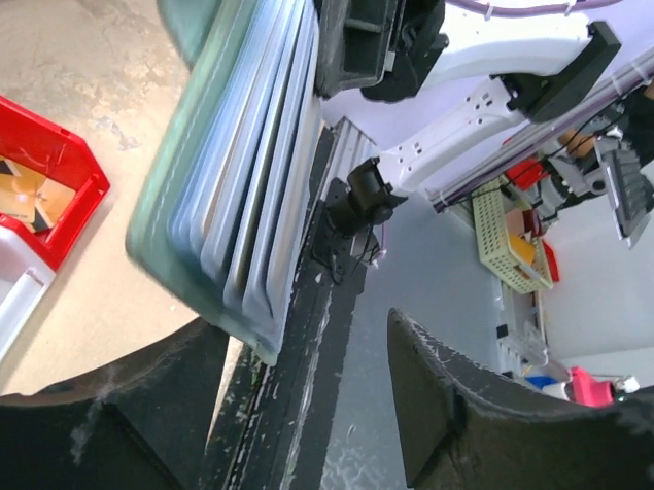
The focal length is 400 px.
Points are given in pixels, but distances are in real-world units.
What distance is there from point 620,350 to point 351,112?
2438 millimetres

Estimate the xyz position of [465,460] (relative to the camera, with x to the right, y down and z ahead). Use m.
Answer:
(0.024, 0.038, 0.069)

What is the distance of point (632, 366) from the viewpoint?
7.335 ft

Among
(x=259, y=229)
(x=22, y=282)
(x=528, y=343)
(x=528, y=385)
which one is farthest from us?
(x=528, y=343)

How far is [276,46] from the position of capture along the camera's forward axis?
0.096 meters

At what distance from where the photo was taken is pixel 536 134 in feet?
2.609

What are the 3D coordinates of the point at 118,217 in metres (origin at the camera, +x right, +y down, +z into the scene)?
(-0.244, -0.032, 0.470)

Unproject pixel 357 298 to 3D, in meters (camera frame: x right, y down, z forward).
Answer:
(0.051, 0.087, 0.654)

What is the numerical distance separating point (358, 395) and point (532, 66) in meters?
0.457

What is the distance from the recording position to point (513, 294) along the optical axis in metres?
1.017

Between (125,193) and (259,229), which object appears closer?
(259,229)

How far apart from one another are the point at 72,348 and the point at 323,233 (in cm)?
39.0

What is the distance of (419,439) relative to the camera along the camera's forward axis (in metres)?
0.099

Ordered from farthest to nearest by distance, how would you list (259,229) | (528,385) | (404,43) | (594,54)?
(528,385)
(594,54)
(404,43)
(259,229)

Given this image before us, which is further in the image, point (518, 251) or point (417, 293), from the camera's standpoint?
point (518, 251)

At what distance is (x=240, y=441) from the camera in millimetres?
446

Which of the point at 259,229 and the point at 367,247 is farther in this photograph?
the point at 367,247

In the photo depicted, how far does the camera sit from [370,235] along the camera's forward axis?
67.7cm

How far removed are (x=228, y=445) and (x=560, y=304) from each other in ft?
9.895

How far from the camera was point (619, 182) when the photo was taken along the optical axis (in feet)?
2.150

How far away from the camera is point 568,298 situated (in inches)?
111.33

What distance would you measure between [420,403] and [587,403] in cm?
104.5

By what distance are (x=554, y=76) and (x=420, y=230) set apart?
18.92 inches
